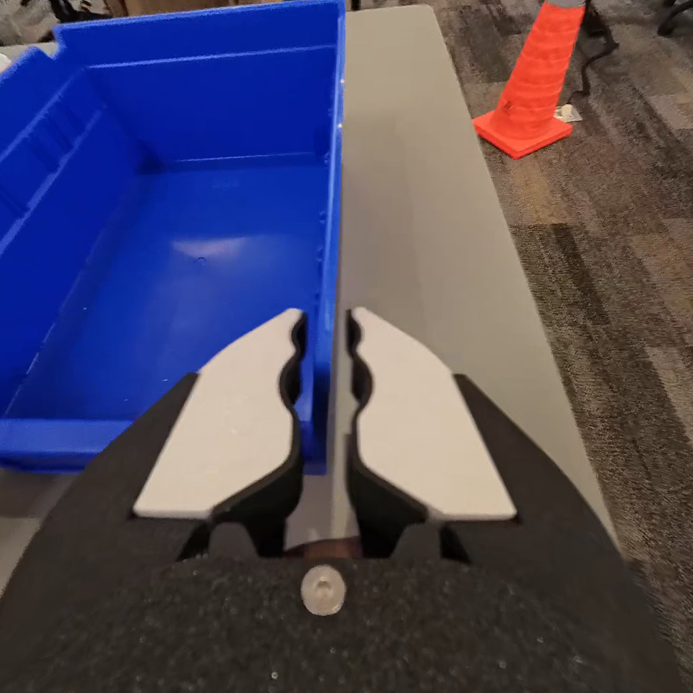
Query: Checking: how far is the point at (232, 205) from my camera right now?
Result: 28.9 cm
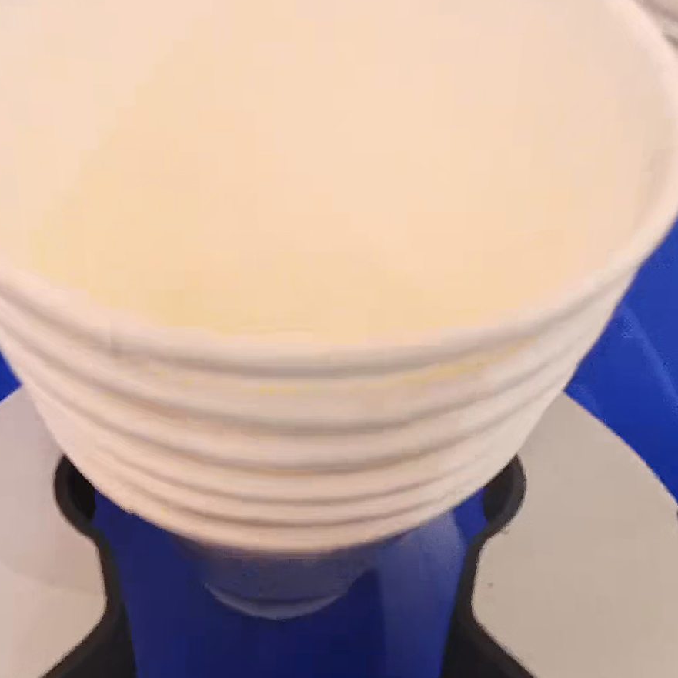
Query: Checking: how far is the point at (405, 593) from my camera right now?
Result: 18.9 cm
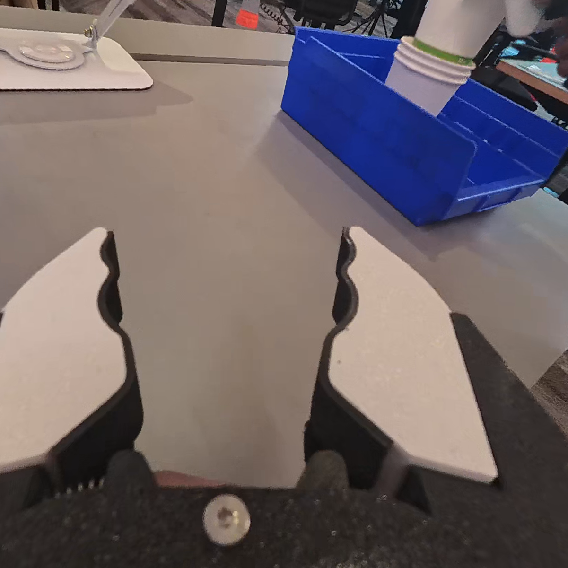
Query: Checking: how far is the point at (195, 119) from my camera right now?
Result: 43.1 cm
